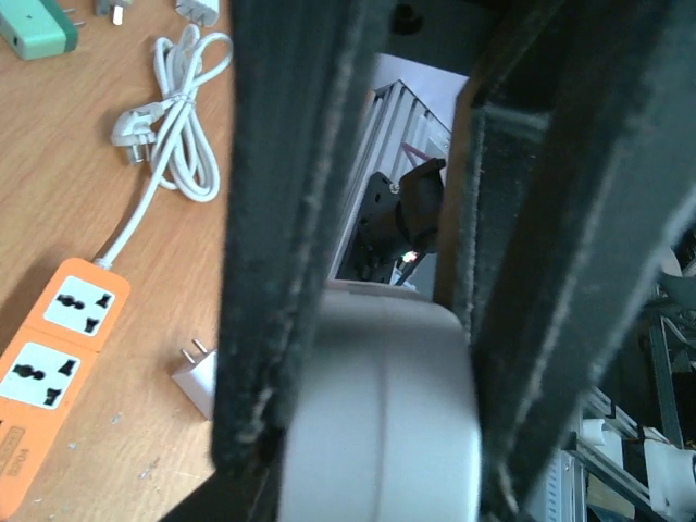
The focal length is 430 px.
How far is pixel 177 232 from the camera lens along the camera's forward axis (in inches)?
15.06

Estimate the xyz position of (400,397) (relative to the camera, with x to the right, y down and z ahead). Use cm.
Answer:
(0.5, 1.3, 4.1)

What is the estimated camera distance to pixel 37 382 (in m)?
0.263

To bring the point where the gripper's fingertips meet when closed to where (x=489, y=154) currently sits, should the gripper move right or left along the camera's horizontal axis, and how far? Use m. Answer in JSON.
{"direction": "right", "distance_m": 0.022}

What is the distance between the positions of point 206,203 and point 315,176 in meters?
0.402

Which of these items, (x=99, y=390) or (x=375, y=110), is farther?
(x=375, y=110)

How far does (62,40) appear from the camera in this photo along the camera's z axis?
1.126ft

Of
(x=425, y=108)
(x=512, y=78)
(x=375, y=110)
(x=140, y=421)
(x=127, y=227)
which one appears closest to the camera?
(x=512, y=78)

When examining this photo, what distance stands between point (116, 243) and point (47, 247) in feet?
0.152

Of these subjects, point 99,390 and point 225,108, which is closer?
point 99,390

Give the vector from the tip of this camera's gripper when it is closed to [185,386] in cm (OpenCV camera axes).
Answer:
(-12.6, 6.8, 23.8)

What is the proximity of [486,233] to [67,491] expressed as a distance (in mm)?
340

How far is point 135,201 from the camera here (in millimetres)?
366

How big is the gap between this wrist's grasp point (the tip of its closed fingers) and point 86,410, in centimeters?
28.6

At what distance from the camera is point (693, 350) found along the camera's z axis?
3.340 meters

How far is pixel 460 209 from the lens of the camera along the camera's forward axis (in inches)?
2.50

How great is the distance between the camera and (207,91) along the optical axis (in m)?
0.447

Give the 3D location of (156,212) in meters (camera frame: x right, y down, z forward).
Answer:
(-0.167, -0.040, 0.375)

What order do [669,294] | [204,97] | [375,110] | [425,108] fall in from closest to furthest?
[204,97], [375,110], [425,108], [669,294]

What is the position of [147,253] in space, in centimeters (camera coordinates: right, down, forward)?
(-16.7, -0.3, 36.0)

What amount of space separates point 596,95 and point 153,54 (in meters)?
0.477

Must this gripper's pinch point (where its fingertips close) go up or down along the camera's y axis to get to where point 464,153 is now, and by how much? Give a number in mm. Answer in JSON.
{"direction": "up", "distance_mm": 50}

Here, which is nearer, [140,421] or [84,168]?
[140,421]

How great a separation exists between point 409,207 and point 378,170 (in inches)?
6.50

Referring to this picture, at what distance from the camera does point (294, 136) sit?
0.032 metres

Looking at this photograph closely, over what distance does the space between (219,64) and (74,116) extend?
14.8cm

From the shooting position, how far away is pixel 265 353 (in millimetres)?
35
